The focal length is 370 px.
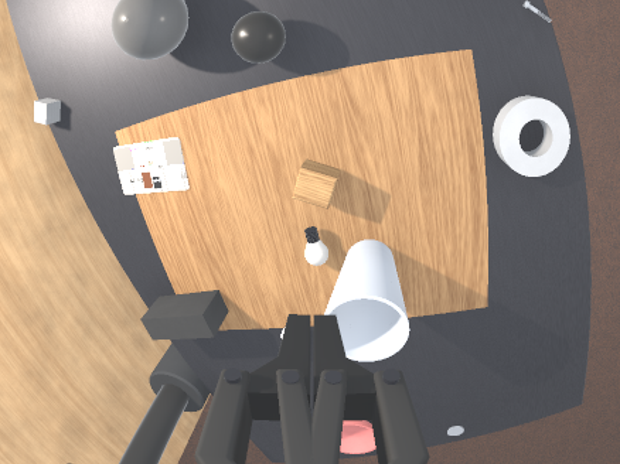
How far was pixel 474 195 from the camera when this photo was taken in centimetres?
30.8

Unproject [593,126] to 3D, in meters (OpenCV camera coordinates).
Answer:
(0.934, -0.342, 0.939)

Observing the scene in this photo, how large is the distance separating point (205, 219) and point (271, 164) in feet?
0.306

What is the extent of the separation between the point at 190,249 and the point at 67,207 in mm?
397

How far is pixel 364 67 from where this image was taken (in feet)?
0.914

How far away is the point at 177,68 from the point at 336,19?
0.490 feet

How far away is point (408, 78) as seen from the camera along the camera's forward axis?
27.6 cm

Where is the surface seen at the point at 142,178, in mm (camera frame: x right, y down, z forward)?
(-175, -54, 359)

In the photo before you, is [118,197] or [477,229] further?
[118,197]

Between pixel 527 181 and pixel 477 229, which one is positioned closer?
pixel 527 181

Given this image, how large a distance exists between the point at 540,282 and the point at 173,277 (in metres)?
0.404

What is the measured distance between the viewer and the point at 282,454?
21.49 inches

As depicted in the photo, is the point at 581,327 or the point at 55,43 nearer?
the point at 55,43

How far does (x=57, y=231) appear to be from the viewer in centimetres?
56.5

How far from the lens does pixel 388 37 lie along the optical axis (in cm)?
26.5

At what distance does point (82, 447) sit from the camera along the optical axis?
0.465m

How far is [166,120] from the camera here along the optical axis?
32.7cm
